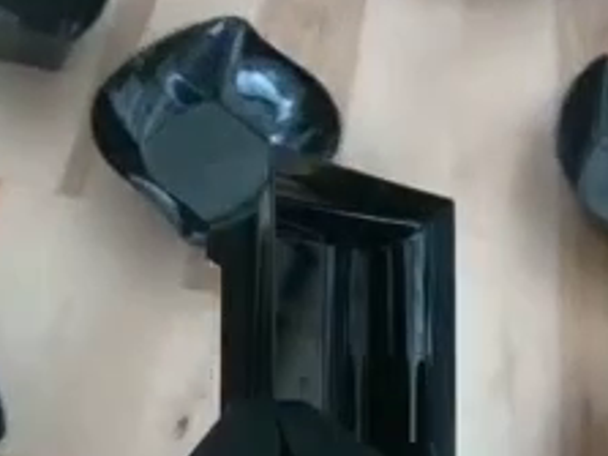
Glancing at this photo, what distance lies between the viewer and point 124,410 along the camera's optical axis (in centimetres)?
27.1

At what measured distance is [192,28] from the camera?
1.123 ft

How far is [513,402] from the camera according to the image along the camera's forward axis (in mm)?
304

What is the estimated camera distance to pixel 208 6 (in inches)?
15.49

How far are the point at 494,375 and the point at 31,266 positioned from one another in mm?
163

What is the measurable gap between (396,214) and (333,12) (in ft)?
0.968

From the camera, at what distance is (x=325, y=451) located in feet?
0.289

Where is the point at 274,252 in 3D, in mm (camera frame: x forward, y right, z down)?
(123, -5, 4)

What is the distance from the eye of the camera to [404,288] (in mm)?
128

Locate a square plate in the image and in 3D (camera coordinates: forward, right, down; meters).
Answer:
(353, 307), at (0.128, 0.007, 0.011)

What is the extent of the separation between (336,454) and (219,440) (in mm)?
12

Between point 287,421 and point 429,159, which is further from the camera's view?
point 429,159

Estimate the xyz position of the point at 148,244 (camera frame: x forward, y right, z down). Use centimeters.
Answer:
(31.1, -5.6, 0.6)

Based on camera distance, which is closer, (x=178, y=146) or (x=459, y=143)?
(x=178, y=146)

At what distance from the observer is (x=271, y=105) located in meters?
0.333

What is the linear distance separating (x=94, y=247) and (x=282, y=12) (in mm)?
154

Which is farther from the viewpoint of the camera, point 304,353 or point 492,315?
point 492,315

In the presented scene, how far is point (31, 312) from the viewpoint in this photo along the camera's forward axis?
0.284 metres
